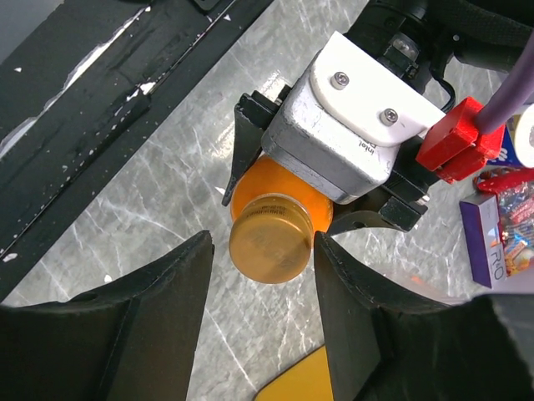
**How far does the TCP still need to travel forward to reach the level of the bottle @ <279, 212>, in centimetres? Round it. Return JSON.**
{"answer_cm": 1}

